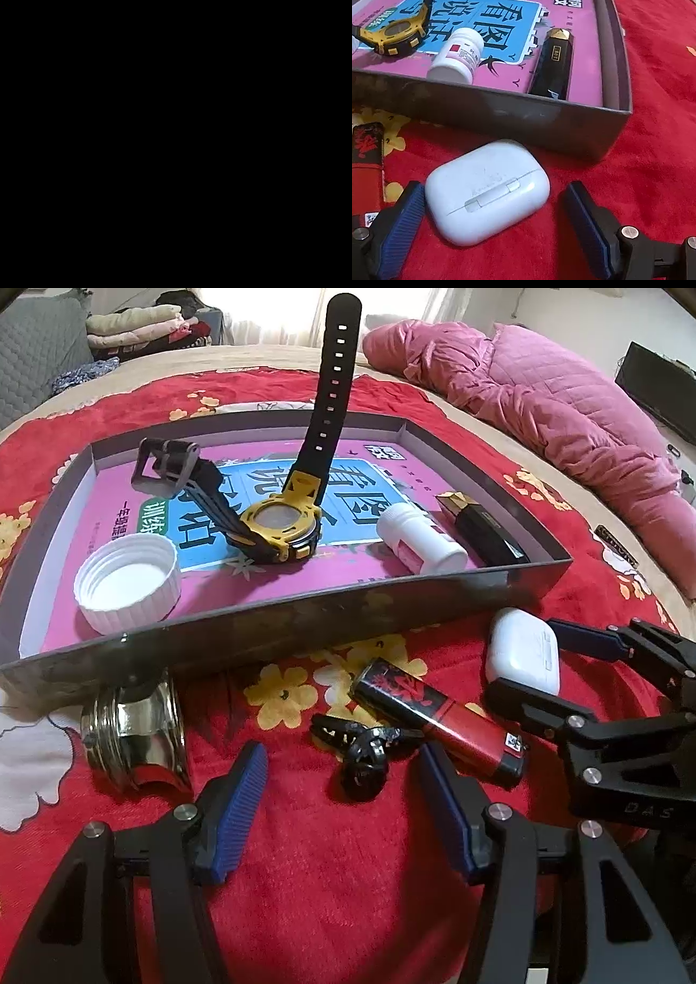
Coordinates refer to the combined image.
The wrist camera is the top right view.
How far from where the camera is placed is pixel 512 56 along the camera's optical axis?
0.166 metres

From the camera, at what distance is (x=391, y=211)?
3.25 inches

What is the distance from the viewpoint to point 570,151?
0.426 feet

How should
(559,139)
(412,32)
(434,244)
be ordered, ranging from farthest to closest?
(412,32) → (559,139) → (434,244)

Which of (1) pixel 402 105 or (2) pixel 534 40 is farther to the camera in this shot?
(2) pixel 534 40

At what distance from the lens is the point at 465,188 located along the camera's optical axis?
0.104 meters

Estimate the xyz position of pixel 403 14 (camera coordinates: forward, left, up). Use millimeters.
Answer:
(205, 125, 131)

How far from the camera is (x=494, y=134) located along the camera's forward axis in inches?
5.25

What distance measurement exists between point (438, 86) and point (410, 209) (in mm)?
59

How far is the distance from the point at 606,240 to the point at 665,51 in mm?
196

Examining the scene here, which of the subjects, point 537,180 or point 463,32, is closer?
point 537,180

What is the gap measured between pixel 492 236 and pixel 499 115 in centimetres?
5.9

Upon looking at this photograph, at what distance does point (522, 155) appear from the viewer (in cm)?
11.8

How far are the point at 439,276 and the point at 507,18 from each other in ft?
0.669

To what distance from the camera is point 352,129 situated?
0.126m

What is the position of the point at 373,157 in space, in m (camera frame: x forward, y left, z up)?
(0.116, 0.084, -0.011)

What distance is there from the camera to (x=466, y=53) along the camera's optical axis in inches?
5.06

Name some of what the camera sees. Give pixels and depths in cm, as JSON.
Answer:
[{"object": "white pill bottle", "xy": [459, 57], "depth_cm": 12.4}, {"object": "red flowered blanket", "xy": [677, 127], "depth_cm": 14.2}, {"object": "black-and-gold lighter", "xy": [554, 65], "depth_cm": 12.8}, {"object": "white earbud case", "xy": [486, 189], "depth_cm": 10.5}]
